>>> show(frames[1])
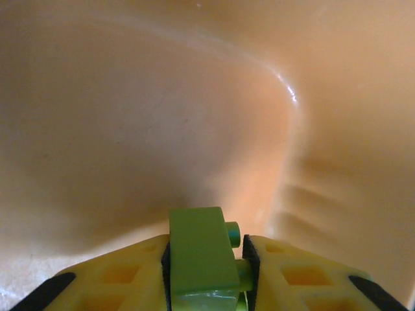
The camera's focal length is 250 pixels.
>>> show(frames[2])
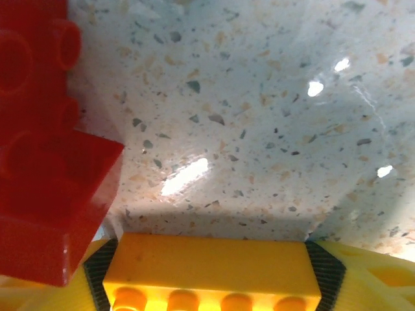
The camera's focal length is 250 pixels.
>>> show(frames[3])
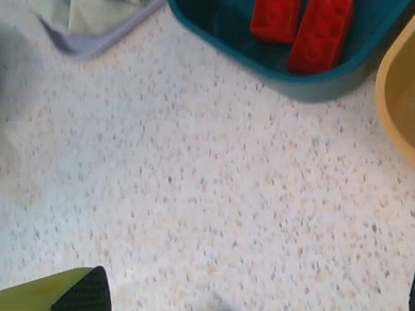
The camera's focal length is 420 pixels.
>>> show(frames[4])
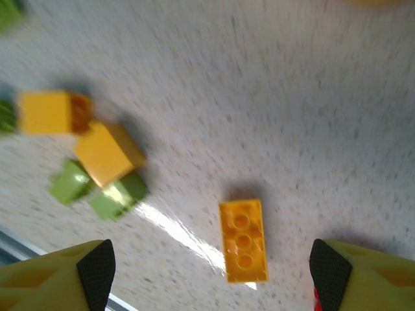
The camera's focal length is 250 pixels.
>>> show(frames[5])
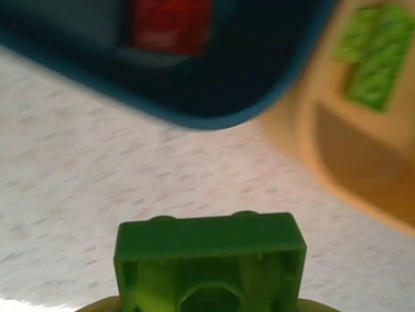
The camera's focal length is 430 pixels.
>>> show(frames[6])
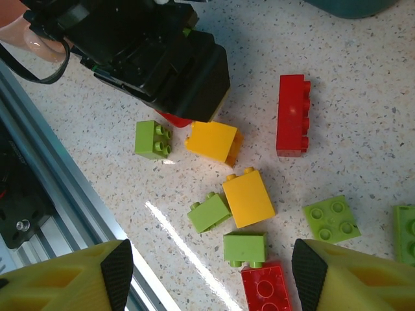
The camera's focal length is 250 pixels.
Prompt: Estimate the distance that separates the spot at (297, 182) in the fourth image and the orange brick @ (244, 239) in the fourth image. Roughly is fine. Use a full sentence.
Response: Between the spot at (297, 182) in the fourth image and the orange brick @ (244, 239) in the fourth image, the distance is 62 millimeters.

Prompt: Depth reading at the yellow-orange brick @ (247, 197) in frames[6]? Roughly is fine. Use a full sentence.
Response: The distance between the lens and the yellow-orange brick @ (247, 197) in frames[6] is 199 millimeters.

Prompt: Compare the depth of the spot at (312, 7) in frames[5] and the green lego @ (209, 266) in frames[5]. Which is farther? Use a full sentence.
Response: Ranking the spot at (312, 7) in frames[5] and the green lego @ (209, 266) in frames[5] by depth, the farther comes out as the spot at (312, 7) in frames[5].

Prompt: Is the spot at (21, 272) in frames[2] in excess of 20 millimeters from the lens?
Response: yes

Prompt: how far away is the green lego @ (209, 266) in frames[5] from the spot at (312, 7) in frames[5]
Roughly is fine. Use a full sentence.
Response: Taking depth into account, the spot at (312, 7) in frames[5] and the green lego @ (209, 266) in frames[5] are 142 millimeters apart.

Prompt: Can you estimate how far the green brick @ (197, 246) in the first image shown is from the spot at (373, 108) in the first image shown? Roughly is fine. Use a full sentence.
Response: The spot at (373, 108) in the first image shown and the green brick @ (197, 246) in the first image shown sit about 85 millimeters from each other.

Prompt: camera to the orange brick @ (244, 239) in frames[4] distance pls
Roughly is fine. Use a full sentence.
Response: The camera sees the orange brick @ (244, 239) in frames[4] at a depth of 189 millimeters.

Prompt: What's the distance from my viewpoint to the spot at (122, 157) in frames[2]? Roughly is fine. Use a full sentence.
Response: The camera sees the spot at (122, 157) in frames[2] at a depth of 71 millimeters.

